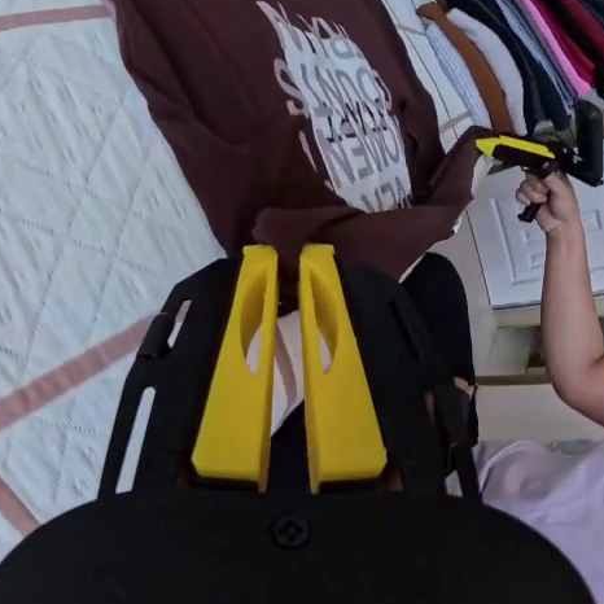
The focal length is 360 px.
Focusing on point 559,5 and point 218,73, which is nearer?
point 218,73

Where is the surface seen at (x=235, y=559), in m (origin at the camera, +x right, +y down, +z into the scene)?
(-0.009, 0.040, 0.048)

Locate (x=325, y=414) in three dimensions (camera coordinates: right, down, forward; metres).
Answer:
(0.005, 0.024, 0.075)

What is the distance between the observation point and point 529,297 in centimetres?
258.1

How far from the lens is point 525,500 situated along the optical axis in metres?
0.48

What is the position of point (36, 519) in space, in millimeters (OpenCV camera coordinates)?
(-142, 127, 149)

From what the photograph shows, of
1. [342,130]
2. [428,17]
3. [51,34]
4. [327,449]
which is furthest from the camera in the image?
[428,17]

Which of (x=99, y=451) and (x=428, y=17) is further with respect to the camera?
(x=428, y=17)

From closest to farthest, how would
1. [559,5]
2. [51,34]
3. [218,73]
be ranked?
[51,34], [218,73], [559,5]

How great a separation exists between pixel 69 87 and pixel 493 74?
88.6 centimetres

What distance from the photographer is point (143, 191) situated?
0.21 meters

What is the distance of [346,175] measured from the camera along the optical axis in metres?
0.36

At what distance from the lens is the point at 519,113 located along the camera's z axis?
706 mm

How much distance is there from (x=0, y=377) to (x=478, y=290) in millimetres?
3029

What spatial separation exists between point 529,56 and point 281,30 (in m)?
0.67

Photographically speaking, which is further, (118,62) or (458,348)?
(458,348)

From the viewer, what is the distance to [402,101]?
493 mm

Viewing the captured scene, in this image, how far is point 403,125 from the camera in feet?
1.61

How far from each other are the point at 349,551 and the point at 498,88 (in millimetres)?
959

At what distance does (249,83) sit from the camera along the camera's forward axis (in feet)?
0.88

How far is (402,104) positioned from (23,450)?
59.4 cm

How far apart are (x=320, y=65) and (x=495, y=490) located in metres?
0.69

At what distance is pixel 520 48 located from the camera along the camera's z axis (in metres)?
0.60
